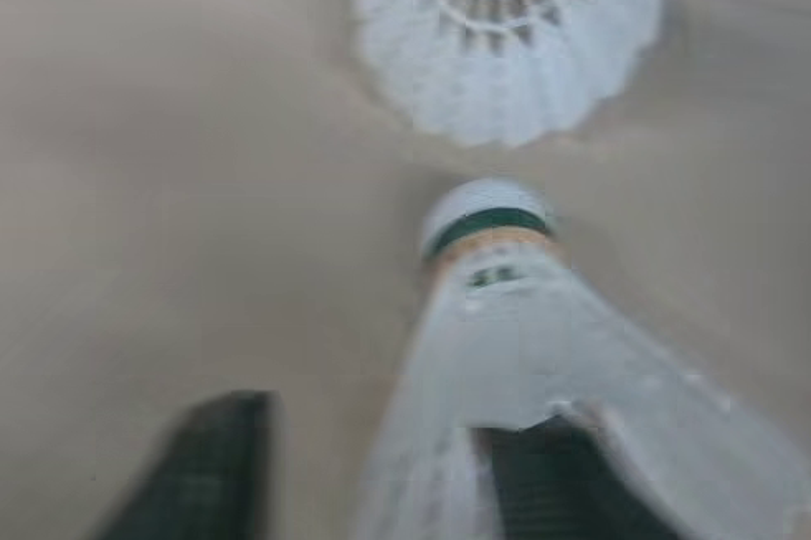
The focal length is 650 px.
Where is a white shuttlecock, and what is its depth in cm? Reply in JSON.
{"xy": [496, 47], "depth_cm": 17.5}
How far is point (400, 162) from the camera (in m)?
0.18
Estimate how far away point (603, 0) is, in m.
0.17
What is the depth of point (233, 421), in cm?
8.0
